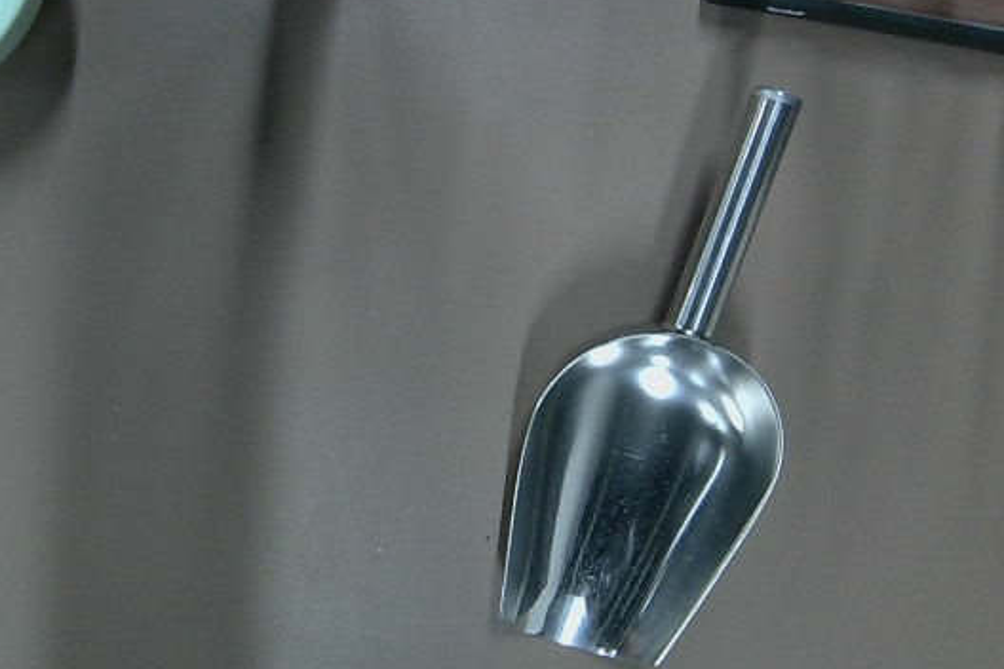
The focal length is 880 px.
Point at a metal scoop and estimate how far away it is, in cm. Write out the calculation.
Pixel: (653, 443)
Edge pixels: (616, 336), (780, 444)
Size in pixels = √((780 − 616)² + (444 − 336)²) = 196 px
Actual size ≈ 7.6 cm
Depth = focal length × actual size / size in pixels = 880 × 7.6 / 196 = 34.1 cm
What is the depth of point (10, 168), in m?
0.364
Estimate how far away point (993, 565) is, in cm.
38.5
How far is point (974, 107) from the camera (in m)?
0.377
